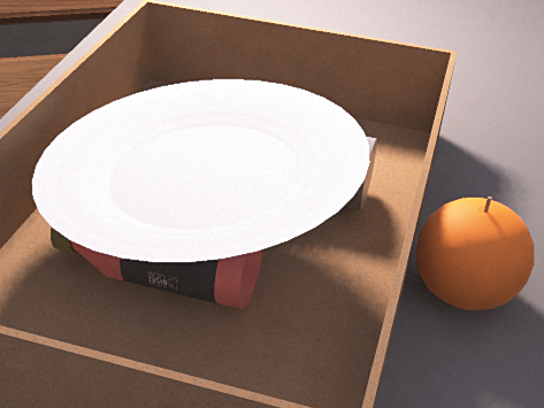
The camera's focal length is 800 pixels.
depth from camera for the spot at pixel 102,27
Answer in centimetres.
~80.5 centimeters
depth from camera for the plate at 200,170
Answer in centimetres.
~50.1 centimeters
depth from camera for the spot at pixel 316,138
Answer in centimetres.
~51.1 centimeters
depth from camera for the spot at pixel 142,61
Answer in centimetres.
~68.7 centimeters
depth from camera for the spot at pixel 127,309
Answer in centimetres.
~48.0 centimeters
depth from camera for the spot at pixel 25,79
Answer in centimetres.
~146.5 centimeters
